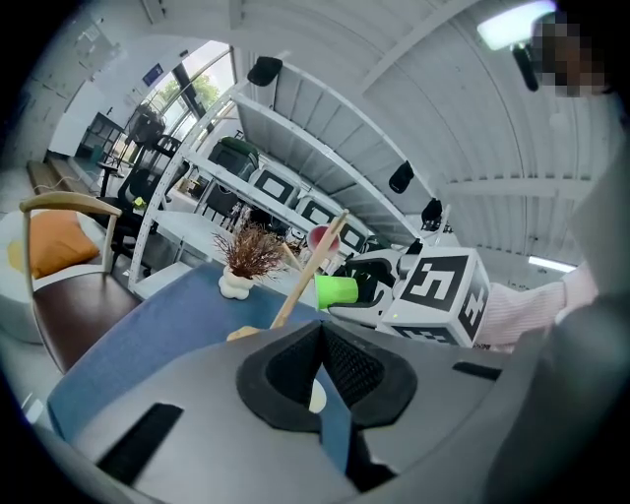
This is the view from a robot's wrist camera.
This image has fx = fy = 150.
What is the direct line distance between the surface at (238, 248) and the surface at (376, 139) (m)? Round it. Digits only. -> 1.17
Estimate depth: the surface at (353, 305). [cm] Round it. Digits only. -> 19
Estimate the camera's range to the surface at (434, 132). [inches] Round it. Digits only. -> 50
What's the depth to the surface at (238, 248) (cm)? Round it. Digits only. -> 38
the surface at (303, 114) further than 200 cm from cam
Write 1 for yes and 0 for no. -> 0
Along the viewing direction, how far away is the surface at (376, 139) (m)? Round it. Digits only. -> 0.91
